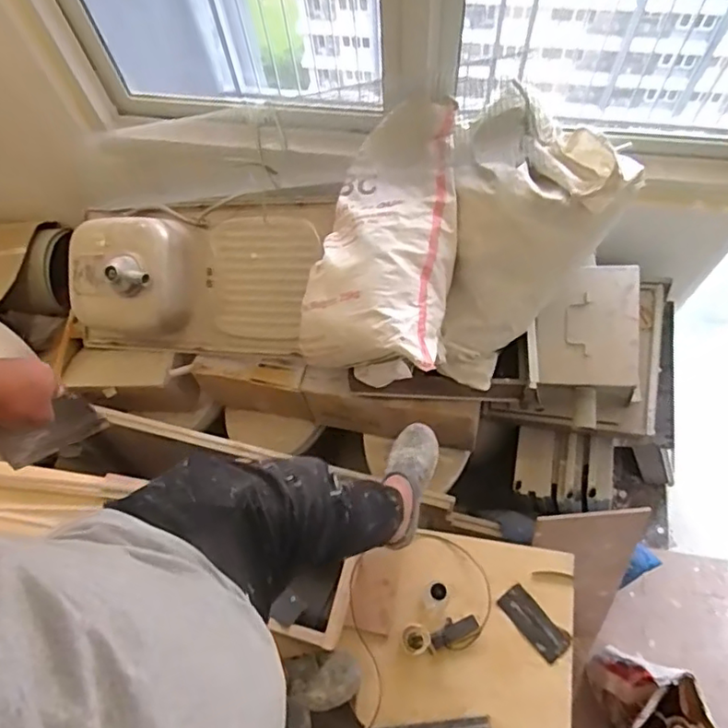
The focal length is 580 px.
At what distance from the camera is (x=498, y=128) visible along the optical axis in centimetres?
132.7

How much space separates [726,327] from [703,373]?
215mm

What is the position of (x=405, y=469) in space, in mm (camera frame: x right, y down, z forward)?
(83, 214, 1177)

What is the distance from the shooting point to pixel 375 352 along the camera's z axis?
126.7 centimetres

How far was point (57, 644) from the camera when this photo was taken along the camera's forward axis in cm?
26.1

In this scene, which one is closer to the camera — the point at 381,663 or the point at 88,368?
the point at 381,663

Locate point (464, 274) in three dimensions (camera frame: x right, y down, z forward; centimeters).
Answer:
(23.5, -20.9, 135.1)

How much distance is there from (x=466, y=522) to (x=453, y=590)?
1.245 ft

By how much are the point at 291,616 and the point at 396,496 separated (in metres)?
0.321

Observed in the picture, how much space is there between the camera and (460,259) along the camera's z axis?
52.95 inches

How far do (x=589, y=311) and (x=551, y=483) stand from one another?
0.539 metres

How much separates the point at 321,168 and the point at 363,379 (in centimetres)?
56.0

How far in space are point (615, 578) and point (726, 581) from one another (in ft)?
1.960

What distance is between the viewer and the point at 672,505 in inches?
92.48

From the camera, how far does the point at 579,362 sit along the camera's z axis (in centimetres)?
137.3

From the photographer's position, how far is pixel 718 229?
5.159ft

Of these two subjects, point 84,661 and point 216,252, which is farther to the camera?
point 216,252

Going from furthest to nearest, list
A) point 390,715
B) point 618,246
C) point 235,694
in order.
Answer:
point 618,246 → point 390,715 → point 235,694

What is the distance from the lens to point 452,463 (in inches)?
67.20

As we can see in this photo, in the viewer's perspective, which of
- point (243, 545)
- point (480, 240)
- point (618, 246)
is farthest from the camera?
point (618, 246)

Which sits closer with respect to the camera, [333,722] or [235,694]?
[235,694]

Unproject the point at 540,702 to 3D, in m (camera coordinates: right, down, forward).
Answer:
(0.342, 0.656, 1.126)

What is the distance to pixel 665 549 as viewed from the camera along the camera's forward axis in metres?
1.987
